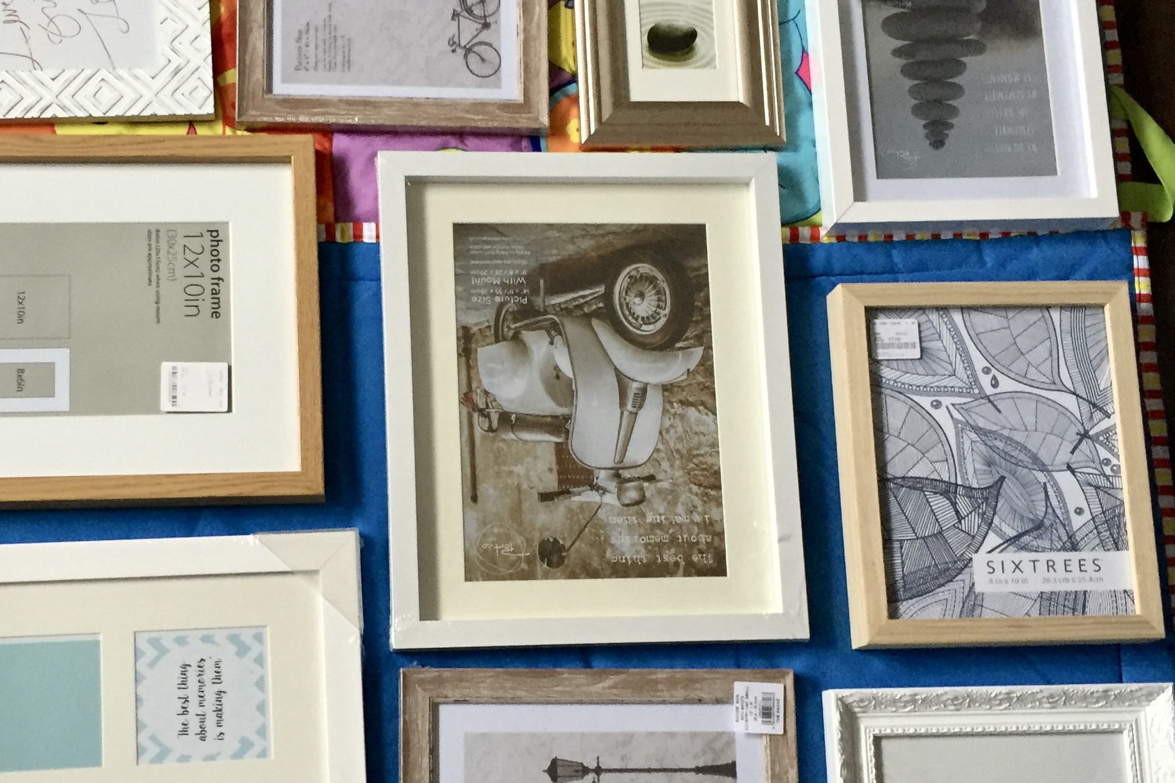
Any idea how far the white picture frame seen at x=438, y=421 is from the spot at pixel x=841, y=617?
a) 0.8 m b) 0.4 m
Answer: b) 0.4 m
What is the depth value of the white picture frame seen at x=438, y=421?
a) 6.2 m b) 0.7 m c) 3.0 m d) 1.5 m
Answer: d) 1.5 m
Give me the range from the camera to the spot at pixel x=268, y=541.
a) 1.4 m b) 5.6 m c) 2.8 m d) 0.7 m
Answer: a) 1.4 m
Along the viewing direction, how far away is the picture frame seen at x=562, y=478?
a) 1.0 m b) 1.5 m c) 0.7 m d) 2.1 m
Answer: b) 1.5 m
What's the camera's distance to the spot at pixel x=901, y=481?
a) 4.2 m b) 1.5 m c) 7.2 m d) 2.5 m
Answer: b) 1.5 m
From the camera, how far is the spot at pixel x=485, y=245?
a) 0.7 m b) 1.5 m c) 2.1 m d) 1.0 m
Answer: b) 1.5 m
